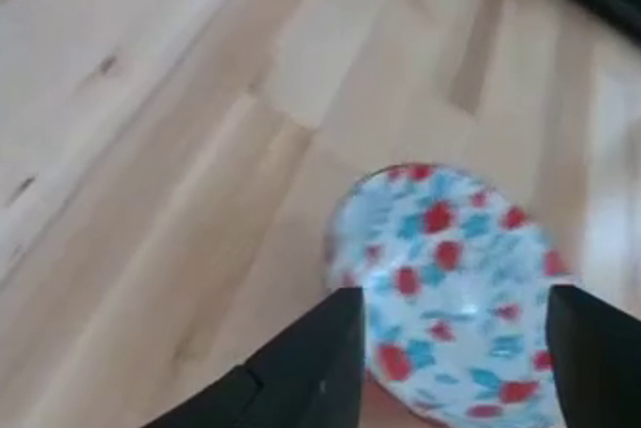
What forward distance along the approach axis separates the fingertips from the flowered bowl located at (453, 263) (m)? Format: JSON
Answer: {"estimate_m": 0.180}
